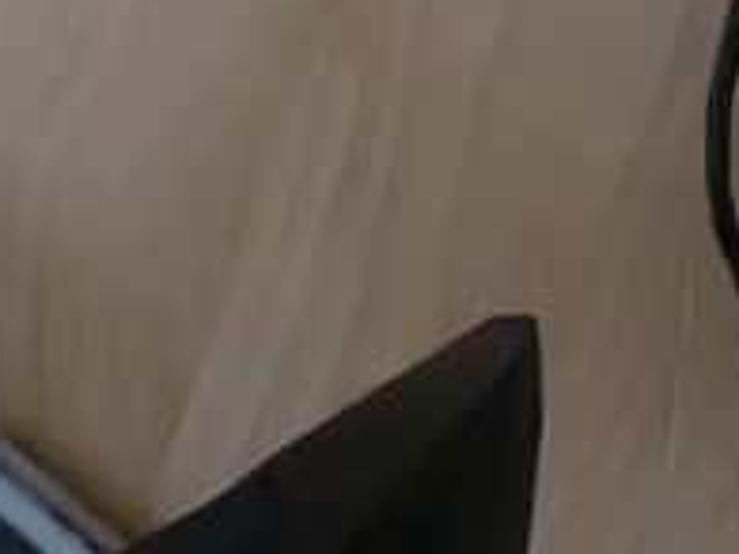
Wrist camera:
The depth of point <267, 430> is 165 mm.
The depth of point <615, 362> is 147 mm.
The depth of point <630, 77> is 142 mm.
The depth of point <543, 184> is 147 mm.
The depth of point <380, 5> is 152 mm.
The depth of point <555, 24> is 144 mm.
